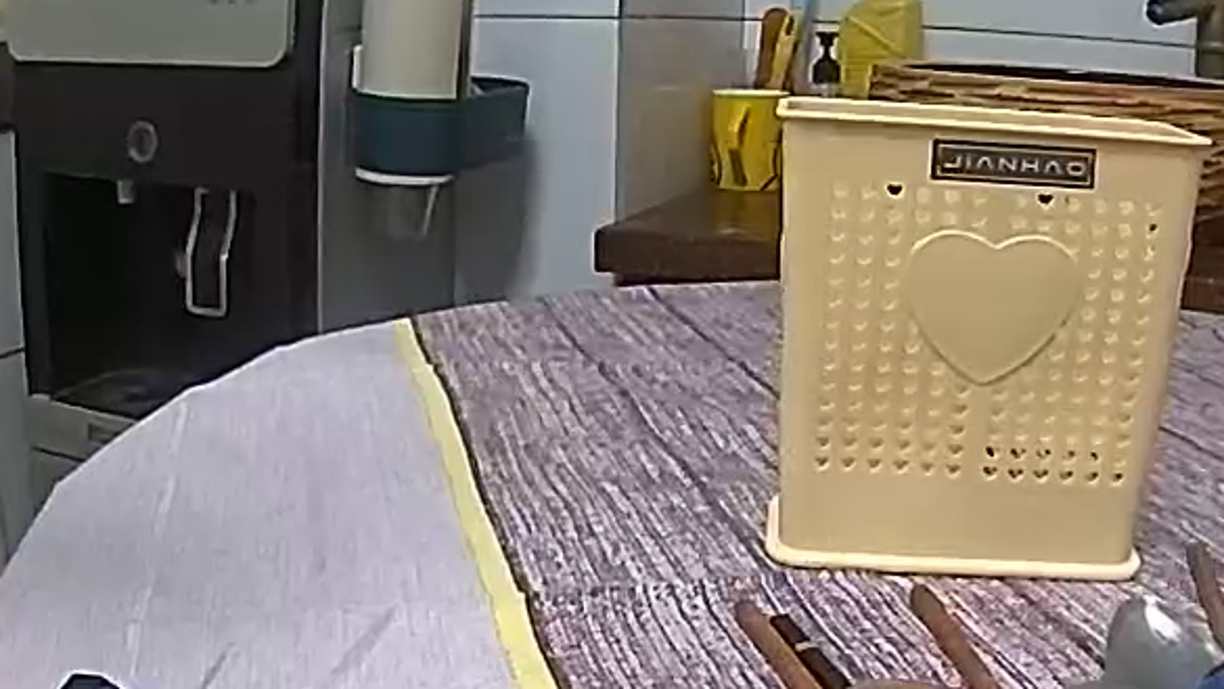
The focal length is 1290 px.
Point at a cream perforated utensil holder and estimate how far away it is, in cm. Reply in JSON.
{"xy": [980, 267], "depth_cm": 40.3}
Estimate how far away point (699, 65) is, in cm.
136.1
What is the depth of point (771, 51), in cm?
144.0
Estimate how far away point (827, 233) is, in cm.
40.7
